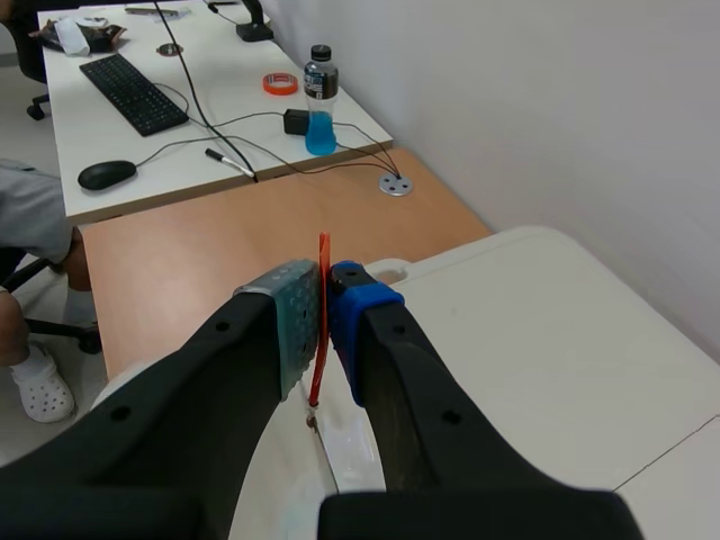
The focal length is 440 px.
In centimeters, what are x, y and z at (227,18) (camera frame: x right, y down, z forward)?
(-46.3, -83.0, 145.2)

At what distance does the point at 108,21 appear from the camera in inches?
53.16

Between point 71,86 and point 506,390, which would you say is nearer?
point 506,390

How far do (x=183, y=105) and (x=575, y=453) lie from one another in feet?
3.58

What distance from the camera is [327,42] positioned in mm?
1195

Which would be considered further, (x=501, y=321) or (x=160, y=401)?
(x=501, y=321)

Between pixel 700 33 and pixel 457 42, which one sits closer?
pixel 700 33

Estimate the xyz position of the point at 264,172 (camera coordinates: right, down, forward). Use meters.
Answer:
(-0.213, -0.199, 0.923)

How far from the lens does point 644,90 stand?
21.31 inches

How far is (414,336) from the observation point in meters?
0.09

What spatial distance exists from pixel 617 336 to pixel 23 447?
150.3cm

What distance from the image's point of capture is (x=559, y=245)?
0.53 metres

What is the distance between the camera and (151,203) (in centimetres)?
84.3

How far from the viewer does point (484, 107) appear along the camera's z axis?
30.87 inches

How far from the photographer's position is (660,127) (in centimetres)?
53.9

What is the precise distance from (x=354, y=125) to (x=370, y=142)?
7.6 cm

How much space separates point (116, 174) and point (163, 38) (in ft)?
2.33

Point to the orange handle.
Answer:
(324, 253)
